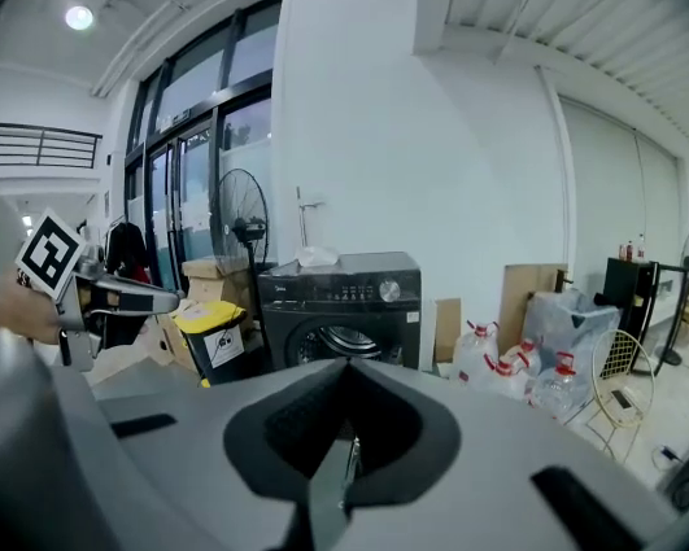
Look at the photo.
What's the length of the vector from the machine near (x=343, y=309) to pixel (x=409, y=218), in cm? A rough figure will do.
92cm.
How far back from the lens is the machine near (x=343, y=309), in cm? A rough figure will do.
66cm.
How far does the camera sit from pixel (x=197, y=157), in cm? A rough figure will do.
187cm.
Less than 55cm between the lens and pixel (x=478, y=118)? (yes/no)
No.
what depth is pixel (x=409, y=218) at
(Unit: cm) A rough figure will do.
128cm.
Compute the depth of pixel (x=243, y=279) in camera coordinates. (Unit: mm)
1756mm.
